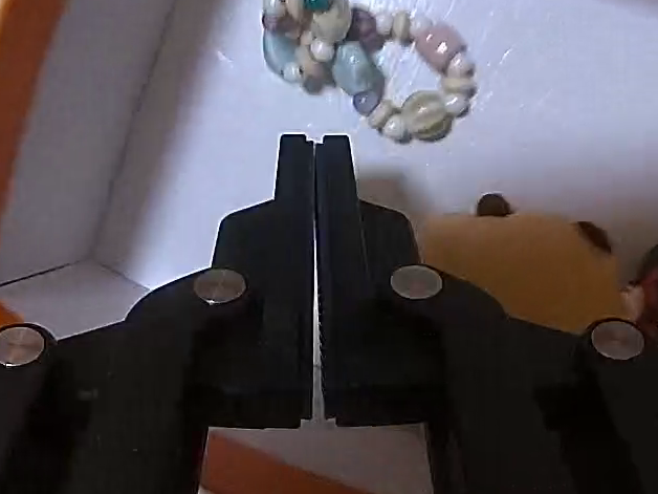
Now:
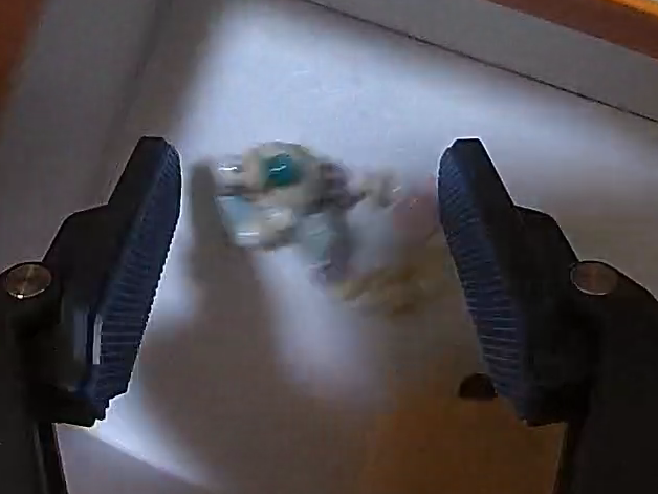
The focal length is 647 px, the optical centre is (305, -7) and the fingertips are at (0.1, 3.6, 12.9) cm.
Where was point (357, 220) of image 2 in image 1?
[386, 58]
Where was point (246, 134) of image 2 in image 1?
out of view
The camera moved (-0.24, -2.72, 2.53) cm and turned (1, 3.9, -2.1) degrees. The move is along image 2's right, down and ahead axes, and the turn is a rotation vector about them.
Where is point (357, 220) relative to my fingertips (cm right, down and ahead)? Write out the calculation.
Match in image 1: (386, 58)
Lens distortion: small
With the camera's turn undone = (386, 58) rotated by (-1, -3.9, 2.1) degrees = (339, 71)
Parallax in y = 71 - 220 = -149 px
Pixels from centre = 71 - (-7) = 78 px
Depth = (focal length * move down - pixels from centre * move ahead) / parallax = (647 * (-2.72) - 78 * 2.53) / (-149) = (-1759.84 - 197.34) / (-149) = -1957.18 / (-149) = 13.1 cm
Right of the camera: about 1.1 cm
Down from the camera: about 4.9 cm
From the fingertips = (right, down, depth) - fingertips = (1.1, 4.9, 13.1) - (0.1, 3.6, 12.9) = (1.0, 1.3, 0.2) cm
Between the fingers? maybe
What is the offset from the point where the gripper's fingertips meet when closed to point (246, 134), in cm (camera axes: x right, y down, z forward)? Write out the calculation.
Match in image 1: out of view, so can't triangulate
Estimated depth: about 13.7 cm
Right of the camera = (x - centre x) * depth / focal length = (246 - 305) * 13.7 / 647 = -1.2 cm
Down from the camera = (y - centre y) * depth / focal length = (134 - (-7)) * 13.7 / 647 = 3.0 cm
From the fingertips = (right, down, depth) - fingertips = (-1.2, 3.0, 13.7) - (0.1, 3.6, 12.9) = (-1.3, -0.6, 0.8) cm
Between the fingers? maybe
